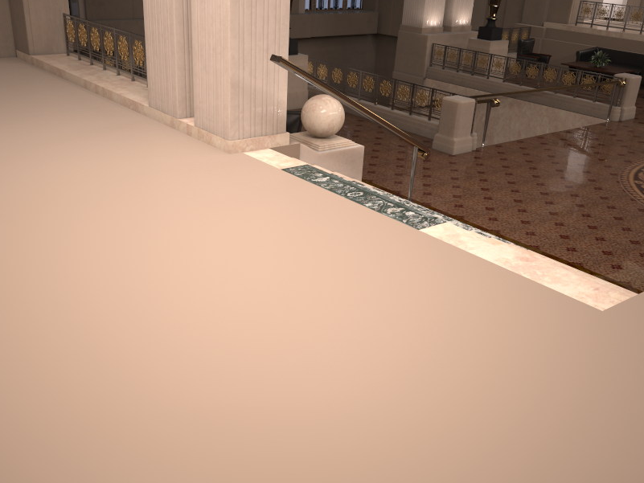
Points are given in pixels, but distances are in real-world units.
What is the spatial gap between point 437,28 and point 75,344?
15600 mm

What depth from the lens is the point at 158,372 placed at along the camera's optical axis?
3.49m

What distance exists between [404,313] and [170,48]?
4.74 m

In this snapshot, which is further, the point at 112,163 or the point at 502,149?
the point at 502,149

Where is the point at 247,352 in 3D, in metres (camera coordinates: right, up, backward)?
(-0.40, -0.59, -3.71)

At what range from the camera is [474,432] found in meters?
3.19

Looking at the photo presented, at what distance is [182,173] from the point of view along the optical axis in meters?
6.50

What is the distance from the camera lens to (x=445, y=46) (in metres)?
17.0

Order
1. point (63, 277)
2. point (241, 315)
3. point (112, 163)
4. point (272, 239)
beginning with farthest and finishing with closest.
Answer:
point (112, 163), point (272, 239), point (63, 277), point (241, 315)

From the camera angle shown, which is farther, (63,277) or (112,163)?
(112,163)

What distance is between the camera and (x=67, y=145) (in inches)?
281

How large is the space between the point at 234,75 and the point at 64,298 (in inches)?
135

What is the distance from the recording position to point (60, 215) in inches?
212

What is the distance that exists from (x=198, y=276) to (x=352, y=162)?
13.3 feet

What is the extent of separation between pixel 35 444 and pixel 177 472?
64cm

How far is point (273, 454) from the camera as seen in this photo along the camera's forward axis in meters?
2.96

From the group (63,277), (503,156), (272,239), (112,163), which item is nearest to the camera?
(63,277)

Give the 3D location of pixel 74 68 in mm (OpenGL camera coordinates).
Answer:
(-3554, 2468, -10309)

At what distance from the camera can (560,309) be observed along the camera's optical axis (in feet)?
14.4

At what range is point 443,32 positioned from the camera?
1783 centimetres

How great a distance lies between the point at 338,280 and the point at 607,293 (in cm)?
174

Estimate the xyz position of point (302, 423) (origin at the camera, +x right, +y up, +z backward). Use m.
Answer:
(-0.09, -0.83, -3.17)

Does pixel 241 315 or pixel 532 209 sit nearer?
pixel 241 315
